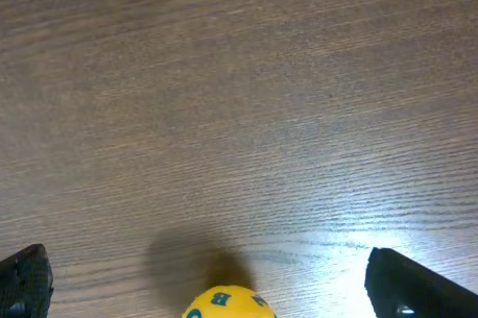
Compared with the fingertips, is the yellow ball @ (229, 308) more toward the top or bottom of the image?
bottom
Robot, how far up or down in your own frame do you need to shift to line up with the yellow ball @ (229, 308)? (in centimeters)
10 centimetres down
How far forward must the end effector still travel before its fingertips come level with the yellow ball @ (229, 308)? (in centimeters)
approx. 6 centimetres
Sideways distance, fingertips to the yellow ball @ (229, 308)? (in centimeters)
1 centimetre to the right
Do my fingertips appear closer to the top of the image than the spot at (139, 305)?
yes
